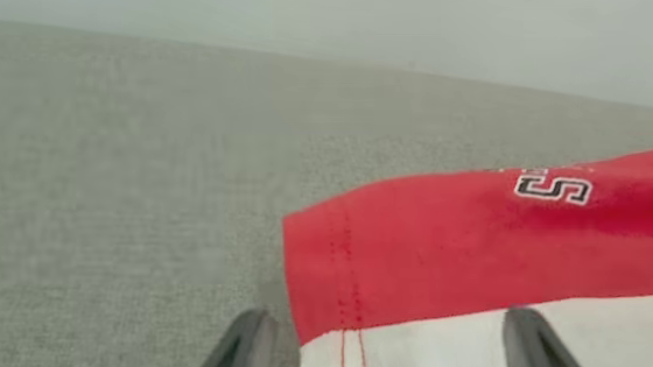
Camera distance of pixel x=71, y=63 in mm?
Approximately 295 millimetres.
Identify whichever of pixel x=294, y=9 and pixel x=598, y=203 lies farther from the camera.
It's pixel x=294, y=9.
How much larger is the depth of pixel x=381, y=127 than that of pixel x=251, y=242 in mm?
Close to 74 millimetres.
Pixel x=358, y=338 is it farther from camera than pixel x=234, y=230?
no
Straight-line distance, pixel x=71, y=63 to pixel x=234, y=230 in mm?
approx 146 millimetres
what is distance between pixel x=381, y=127 and pixel x=358, y=338
(in mm)
Close to 157 millimetres.
Using depth, how far is pixel x=598, y=203 from pixel x=294, y=9 in mm?
Looks like 373 millimetres.
